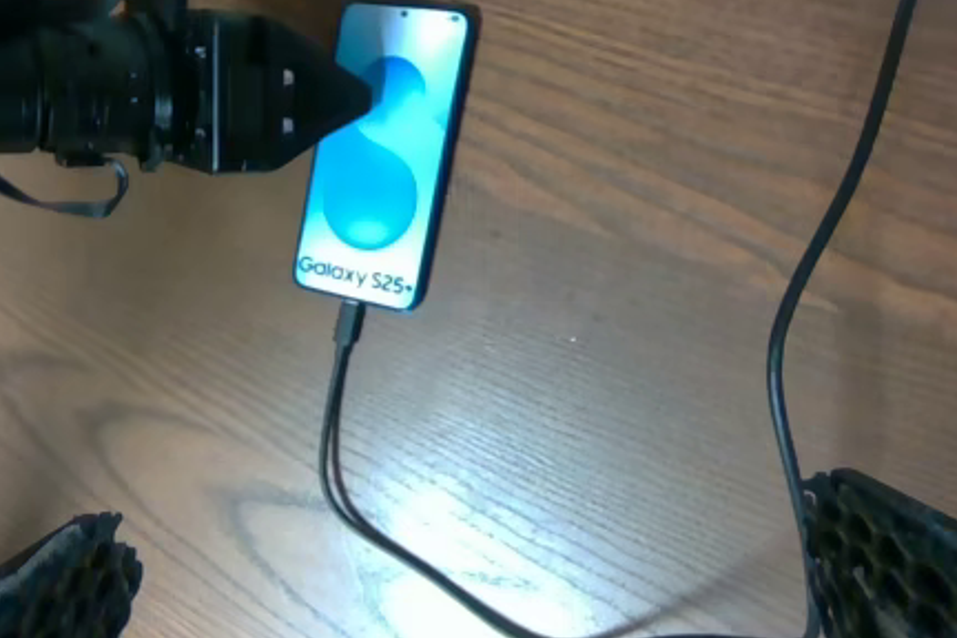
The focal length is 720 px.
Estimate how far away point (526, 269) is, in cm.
36.2
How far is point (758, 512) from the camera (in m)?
0.328
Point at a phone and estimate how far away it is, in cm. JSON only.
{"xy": [375, 196], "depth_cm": 37.9}
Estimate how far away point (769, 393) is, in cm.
32.6
